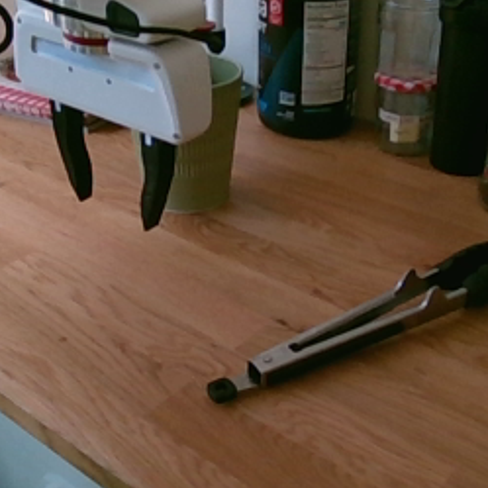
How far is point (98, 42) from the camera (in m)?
0.59
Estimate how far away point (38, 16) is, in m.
0.63
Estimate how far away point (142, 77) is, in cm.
59.2
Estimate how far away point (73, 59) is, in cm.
63.2
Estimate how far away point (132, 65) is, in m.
0.59
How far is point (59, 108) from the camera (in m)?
0.68
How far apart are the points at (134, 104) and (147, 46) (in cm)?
6.0
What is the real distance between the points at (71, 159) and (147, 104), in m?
0.13
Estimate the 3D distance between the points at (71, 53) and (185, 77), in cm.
12.0
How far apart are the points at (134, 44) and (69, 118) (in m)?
0.14
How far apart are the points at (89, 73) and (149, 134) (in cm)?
7.0
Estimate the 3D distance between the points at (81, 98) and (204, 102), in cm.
11.7
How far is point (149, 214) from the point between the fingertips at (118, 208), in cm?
5.3
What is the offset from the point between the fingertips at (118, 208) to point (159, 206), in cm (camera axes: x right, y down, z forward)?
4.2, 0.0, -3.3
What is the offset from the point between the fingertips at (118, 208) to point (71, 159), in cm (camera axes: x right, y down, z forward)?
-4.1, -4.4, -0.7
